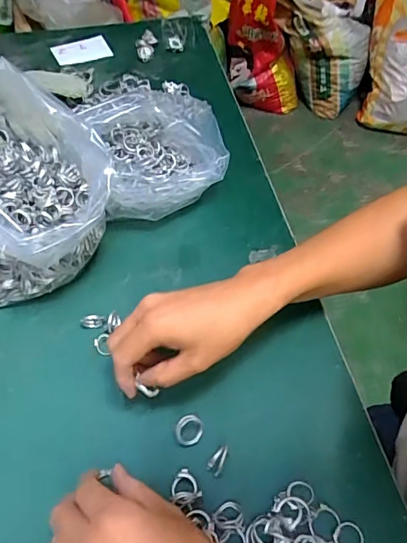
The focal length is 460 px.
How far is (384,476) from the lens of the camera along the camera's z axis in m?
0.34

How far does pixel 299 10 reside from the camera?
1.62 metres

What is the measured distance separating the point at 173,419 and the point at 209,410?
0.03 metres

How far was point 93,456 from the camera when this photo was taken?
1.176ft

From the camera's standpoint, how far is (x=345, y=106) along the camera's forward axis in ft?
5.84

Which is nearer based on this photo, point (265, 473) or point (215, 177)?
point (265, 473)

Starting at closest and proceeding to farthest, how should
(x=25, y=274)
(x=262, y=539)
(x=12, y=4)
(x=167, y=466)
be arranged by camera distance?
(x=262, y=539) → (x=167, y=466) → (x=25, y=274) → (x=12, y=4)

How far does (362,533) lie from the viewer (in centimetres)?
32.4

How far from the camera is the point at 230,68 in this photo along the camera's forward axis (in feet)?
5.55

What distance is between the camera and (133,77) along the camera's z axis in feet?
2.01

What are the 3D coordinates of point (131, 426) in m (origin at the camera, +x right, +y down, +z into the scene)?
(-0.058, 0.124, 0.371)

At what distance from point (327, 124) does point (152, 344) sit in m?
1.65

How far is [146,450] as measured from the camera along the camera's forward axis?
0.36 metres

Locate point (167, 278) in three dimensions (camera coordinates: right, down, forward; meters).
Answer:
(-0.034, 0.007, 0.448)

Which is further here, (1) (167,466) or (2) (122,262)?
(2) (122,262)

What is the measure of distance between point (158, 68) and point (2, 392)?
0.48m

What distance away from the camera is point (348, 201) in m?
1.55

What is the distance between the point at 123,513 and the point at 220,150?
1.135 ft

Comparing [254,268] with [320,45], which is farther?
[320,45]

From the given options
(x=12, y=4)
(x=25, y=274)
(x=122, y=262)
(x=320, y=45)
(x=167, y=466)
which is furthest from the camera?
(x=320, y=45)

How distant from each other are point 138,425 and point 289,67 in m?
1.64

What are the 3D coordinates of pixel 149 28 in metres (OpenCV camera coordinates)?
(-0.078, -0.357, 0.687)

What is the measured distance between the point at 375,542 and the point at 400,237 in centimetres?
23.6
